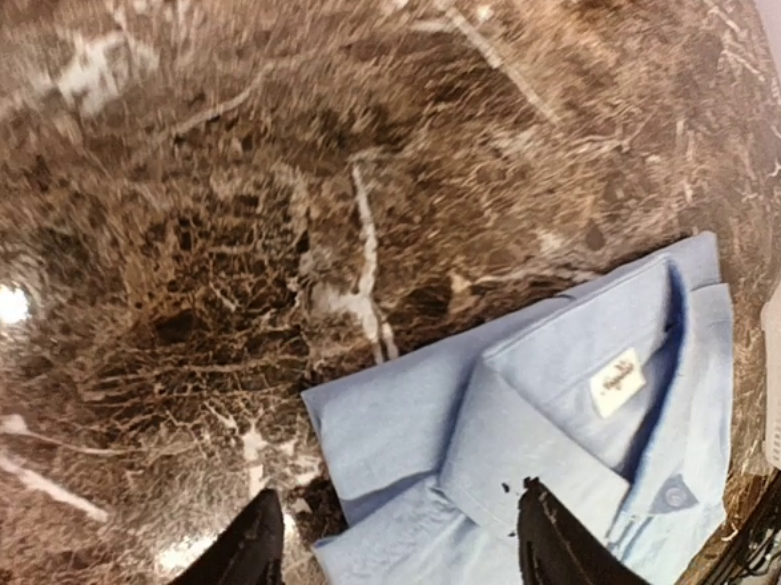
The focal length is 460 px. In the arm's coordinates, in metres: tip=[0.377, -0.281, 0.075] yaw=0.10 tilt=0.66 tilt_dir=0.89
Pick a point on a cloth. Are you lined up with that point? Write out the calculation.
Cloth: at (434, 435)
Where the gripper would land, going straight down: (327, 444)
Gap right in the picture ≈ 0.034 m
Gap up in the picture ≈ 0.000 m
Picture right, in the arm's axes = (cos(yaw), sin(yaw)) = (cos(0.10), sin(0.10)) = (0.995, 0.100)
Picture up, in the arm's axes = (-sin(yaw), cos(yaw)) = (-0.100, 0.995)
Move = gap right × picture right + gap up × picture up = 0.034 × (0.995, 0.100) + 0.000 × (-0.100, 0.995) = (0.034, 0.003) m
Goal = tip + move = (0.377, -0.281) + (0.034, 0.003) = (0.411, -0.278) m
Length of the move = √(0.034² + 0.003²) = 0.034 m
Lined up (within 0.02 m)? 0.034 ≥ 0.02, so no
